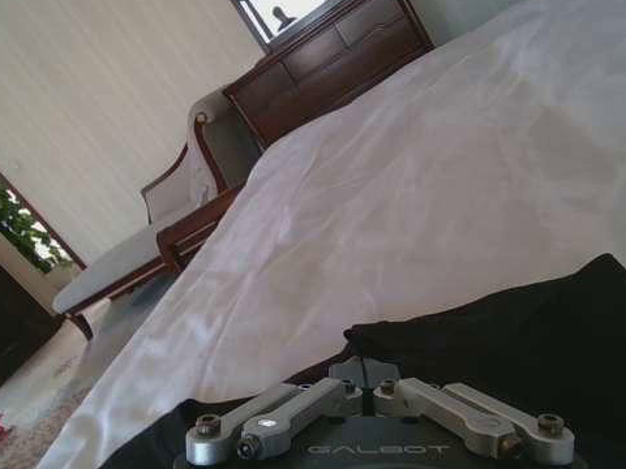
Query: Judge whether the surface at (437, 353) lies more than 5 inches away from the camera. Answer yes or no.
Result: yes
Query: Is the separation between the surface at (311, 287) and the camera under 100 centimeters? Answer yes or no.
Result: yes
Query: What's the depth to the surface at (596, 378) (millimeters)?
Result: 244 millimeters
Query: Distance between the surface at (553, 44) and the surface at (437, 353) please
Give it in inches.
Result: 22.0 inches
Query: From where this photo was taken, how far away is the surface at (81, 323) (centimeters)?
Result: 372.8 centimeters
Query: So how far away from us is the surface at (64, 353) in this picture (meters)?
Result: 3.893 meters
